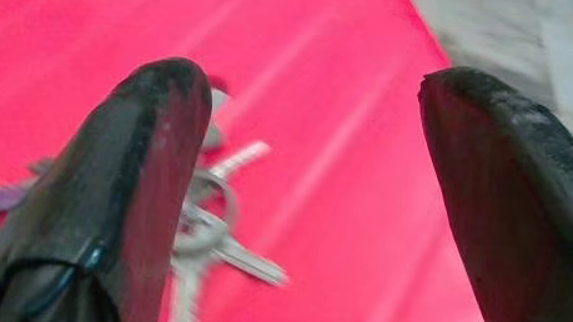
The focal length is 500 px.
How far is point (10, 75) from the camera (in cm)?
24.4
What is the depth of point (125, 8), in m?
0.279
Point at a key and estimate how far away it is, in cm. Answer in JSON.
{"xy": [230, 251], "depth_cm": 17.5}
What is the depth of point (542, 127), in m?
0.067
